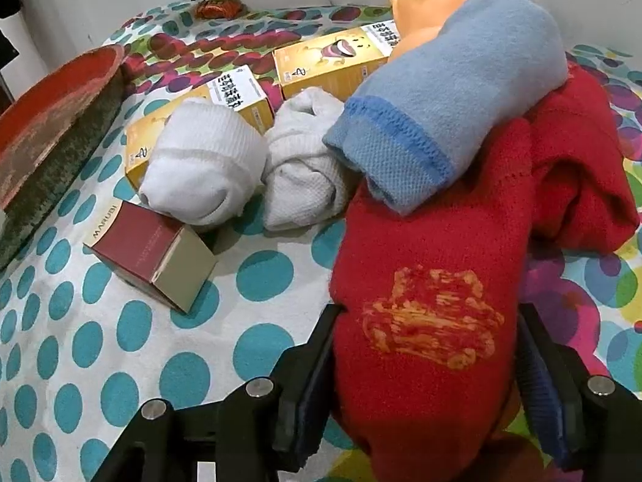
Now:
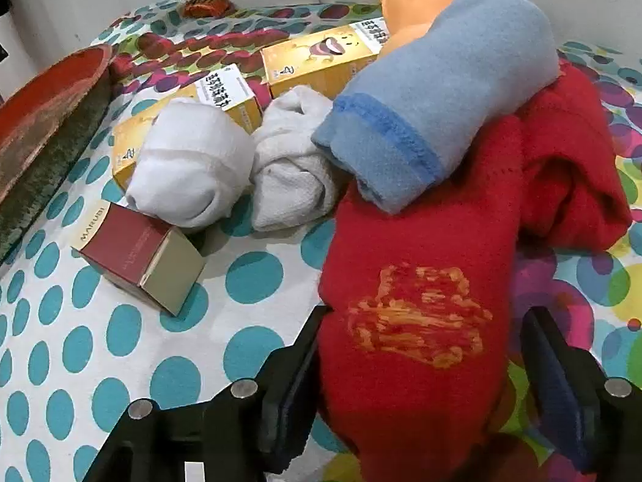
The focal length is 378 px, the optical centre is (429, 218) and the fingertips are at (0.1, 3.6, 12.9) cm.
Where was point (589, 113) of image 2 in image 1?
[597, 115]
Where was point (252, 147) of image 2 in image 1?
[264, 147]
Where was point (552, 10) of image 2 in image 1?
[562, 13]
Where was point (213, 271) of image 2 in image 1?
[224, 269]
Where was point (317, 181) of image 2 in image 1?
[328, 182]
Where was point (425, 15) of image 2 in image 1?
[434, 19]
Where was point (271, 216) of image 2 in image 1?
[283, 216]
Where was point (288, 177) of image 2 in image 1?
[299, 178]
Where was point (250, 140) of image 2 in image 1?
[263, 141]
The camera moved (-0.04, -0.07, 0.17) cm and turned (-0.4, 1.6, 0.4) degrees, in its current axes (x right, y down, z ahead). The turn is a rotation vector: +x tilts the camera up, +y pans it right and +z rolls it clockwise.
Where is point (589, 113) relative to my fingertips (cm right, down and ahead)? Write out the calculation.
Match in image 1: (597, 115)
Lens distortion: too large to triangulate
Depth by eye ≈ 13.4 cm
Right of the camera ≈ 6.2 cm
Down from the camera ≈ -4.1 cm
From the fingertips = (right, down, depth) − fingertips = (6.2, -4.1, 13.4) − (0.1, 3.6, 12.9) = (6.1, -7.7, 0.5) cm
Between the fingers? no
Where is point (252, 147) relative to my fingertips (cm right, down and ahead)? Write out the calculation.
Match in image 1: (264, 147)
Lens distortion: too large to triangulate
Depth by eye ≈ 13.8 cm
Right of the camera ≈ -7.1 cm
Down from the camera ≈ -2.9 cm
From the fingertips = (right, down, depth) − fingertips = (-7.1, -2.9, 13.8) − (0.1, 3.6, 12.9) = (-7.2, -6.5, 0.9) cm
Between the fingers? no
